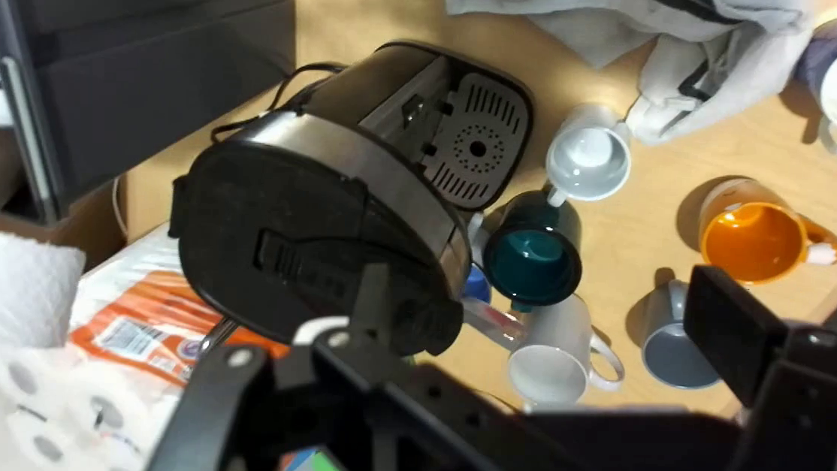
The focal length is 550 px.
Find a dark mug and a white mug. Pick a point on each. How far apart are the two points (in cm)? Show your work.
Dark mug: pixel (530, 248), depth ≈ 63.4 cm
White mug: pixel (551, 342), depth ≈ 59.3 cm
Difference across the image ≈ 10.0 cm
Depth difference = 63.4 - 59.3 = 4.1 cm
Straight-line distance = √(difference across the image² + depth difference²) = √(10.0² + 4.1²) = 10.8 cm
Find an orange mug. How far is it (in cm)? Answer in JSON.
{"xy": [761, 238], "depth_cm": 53.4}
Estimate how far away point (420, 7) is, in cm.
56.8
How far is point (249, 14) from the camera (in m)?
0.523
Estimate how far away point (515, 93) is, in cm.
56.4
